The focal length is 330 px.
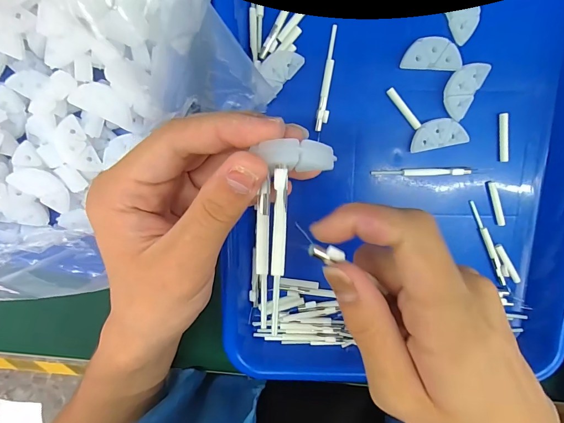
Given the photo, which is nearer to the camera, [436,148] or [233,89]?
[233,89]

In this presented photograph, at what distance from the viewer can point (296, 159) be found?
0.131 metres

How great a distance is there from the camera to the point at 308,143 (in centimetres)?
13.2

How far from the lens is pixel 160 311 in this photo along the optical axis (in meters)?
0.152

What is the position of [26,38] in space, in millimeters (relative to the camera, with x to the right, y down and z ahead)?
(-159, -108, 215)

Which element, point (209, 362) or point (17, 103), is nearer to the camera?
point (17, 103)

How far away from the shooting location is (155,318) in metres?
0.155

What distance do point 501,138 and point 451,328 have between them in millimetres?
170

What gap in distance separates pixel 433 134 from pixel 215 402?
252mm

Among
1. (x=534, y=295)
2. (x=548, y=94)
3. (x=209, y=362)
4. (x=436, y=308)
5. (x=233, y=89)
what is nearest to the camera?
(x=436, y=308)

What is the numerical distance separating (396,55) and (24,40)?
238 millimetres

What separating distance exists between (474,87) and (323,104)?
0.334ft

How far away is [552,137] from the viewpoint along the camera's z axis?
0.739ft

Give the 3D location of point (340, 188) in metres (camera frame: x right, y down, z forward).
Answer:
(0.043, -0.017, 0.242)

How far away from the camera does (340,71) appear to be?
8.97 inches

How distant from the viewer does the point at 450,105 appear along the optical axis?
0.225m

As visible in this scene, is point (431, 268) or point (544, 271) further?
point (544, 271)

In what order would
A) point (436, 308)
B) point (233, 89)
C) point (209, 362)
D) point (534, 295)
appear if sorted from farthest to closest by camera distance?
point (209, 362) → point (534, 295) → point (233, 89) → point (436, 308)

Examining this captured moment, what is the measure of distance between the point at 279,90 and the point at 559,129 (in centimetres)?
19.4

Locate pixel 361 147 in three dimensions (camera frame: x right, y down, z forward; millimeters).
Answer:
(57, -46, 238)

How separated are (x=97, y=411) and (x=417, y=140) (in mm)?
291

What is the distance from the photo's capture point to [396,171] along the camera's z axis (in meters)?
0.239

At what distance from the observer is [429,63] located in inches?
8.64
